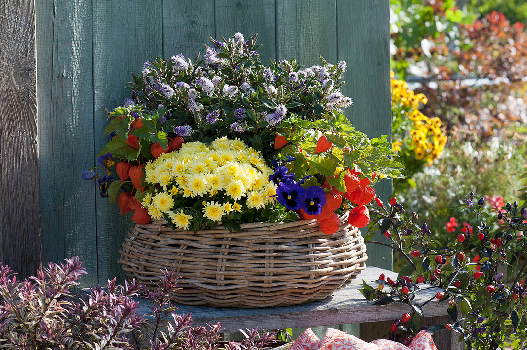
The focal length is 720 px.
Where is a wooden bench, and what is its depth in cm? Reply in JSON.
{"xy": [330, 314], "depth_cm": 141.8}
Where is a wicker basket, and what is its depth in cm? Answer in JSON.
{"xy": [247, 261], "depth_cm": 134.8}
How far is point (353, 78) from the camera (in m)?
1.853
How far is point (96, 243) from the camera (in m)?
1.621
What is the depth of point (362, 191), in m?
1.421
